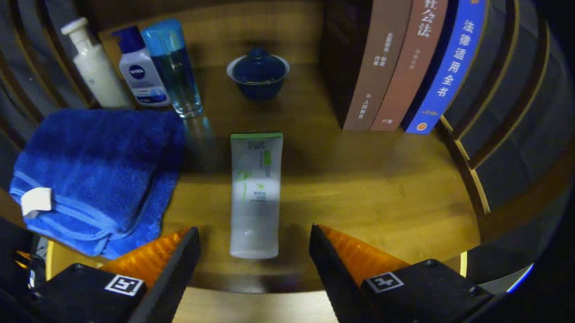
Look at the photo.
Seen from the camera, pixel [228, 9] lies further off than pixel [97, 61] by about 7.2cm.
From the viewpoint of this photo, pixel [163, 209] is 17.5cm away.
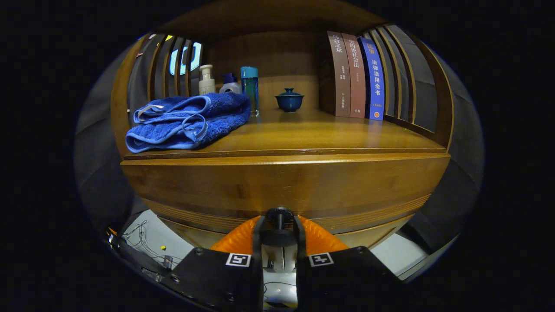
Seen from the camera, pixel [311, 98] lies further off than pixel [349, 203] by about 27.5cm.
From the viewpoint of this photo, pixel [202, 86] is 26.2cm away.
